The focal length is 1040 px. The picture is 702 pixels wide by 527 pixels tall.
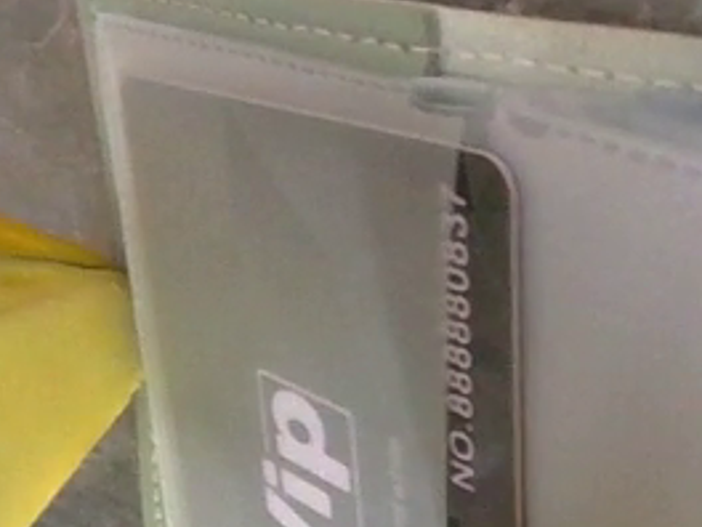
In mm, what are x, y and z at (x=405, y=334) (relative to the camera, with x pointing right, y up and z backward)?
(5, -7, -97)

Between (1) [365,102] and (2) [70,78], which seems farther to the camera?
(2) [70,78]

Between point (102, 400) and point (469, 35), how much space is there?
0.225 ft

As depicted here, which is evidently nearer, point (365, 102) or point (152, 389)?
point (365, 102)

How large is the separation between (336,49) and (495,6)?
19mm

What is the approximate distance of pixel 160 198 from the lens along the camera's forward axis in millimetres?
124

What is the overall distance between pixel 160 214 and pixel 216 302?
0.51 inches

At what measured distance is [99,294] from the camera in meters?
0.130

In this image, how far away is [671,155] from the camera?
73 millimetres

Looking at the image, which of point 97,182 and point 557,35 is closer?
point 557,35

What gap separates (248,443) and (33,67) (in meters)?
0.061

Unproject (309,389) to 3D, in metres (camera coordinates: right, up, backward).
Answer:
(-0.004, -0.013, -0.110)

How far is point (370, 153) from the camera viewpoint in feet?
0.311

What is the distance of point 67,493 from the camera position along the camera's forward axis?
18.4 cm

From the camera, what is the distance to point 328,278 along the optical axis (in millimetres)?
103

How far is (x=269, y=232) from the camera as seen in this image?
10.9 centimetres

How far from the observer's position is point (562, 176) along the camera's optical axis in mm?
80

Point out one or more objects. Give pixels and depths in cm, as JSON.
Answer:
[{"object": "card", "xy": [333, 443], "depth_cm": 10.9}]
